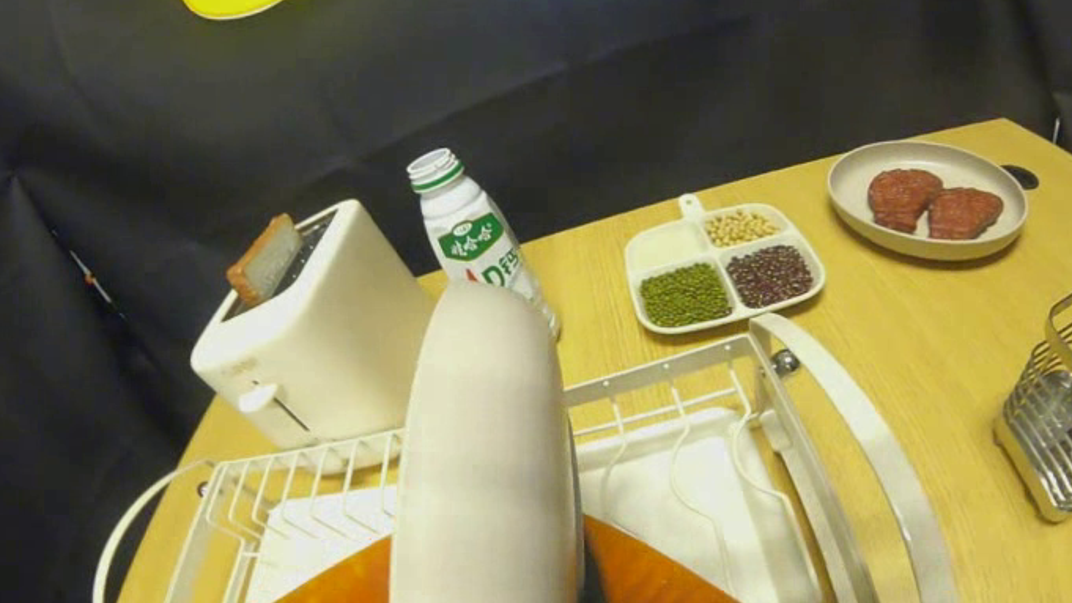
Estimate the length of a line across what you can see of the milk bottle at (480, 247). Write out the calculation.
Physical size ≈ 5.7 cm
Edges: (441, 267), (512, 232)
Size in the image = √((512 - 441)² + (267 - 232)²) = 79 px
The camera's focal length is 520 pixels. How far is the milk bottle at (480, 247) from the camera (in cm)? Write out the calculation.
Depth = focal length × physical size / size in the image = 520 × 5.7 / 79 = 37.5 cm
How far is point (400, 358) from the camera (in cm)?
36.7
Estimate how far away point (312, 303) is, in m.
0.304
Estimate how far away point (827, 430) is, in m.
0.269
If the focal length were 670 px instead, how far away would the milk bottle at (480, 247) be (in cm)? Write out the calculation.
Depth = focal length × physical size / size in the image = 670 × 5.7 / 79 = 48.3 cm
